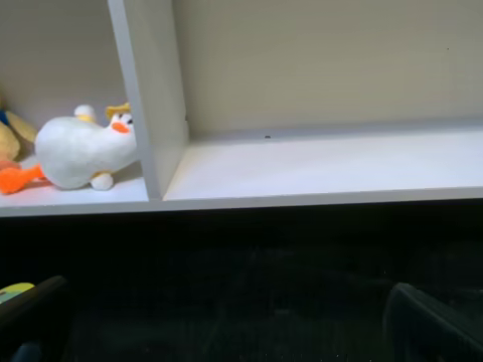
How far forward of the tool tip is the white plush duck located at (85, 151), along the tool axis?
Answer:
22.8 cm
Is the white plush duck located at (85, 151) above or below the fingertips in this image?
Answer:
Above
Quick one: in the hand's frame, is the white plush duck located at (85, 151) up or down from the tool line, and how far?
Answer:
5.3 cm down
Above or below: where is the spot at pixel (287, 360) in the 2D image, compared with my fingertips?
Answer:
Below
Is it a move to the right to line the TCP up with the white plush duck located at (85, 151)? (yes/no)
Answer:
No
